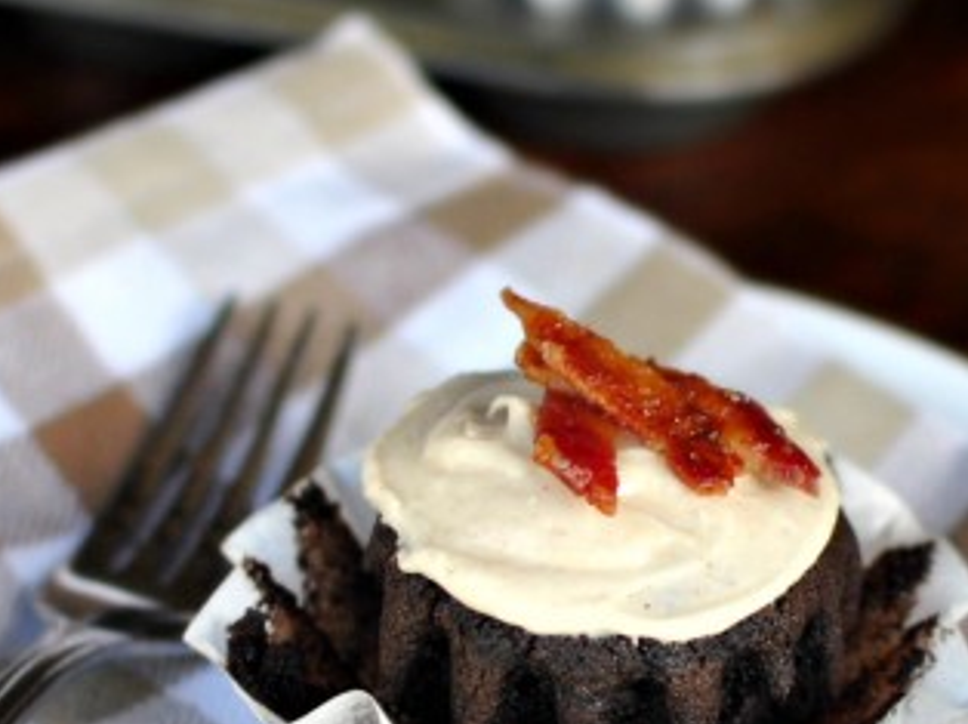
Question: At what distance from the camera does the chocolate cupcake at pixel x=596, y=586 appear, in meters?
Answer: It's about 0.42 m away.

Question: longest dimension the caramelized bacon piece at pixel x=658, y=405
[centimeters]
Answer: It comes to about 5 cm.

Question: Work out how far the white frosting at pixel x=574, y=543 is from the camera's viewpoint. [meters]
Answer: 0.43 m or so.

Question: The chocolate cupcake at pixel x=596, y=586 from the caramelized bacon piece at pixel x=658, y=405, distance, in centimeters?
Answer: Somewhere around 3 cm.

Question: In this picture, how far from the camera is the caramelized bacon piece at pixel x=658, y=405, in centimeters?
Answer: 43 cm, roughly.

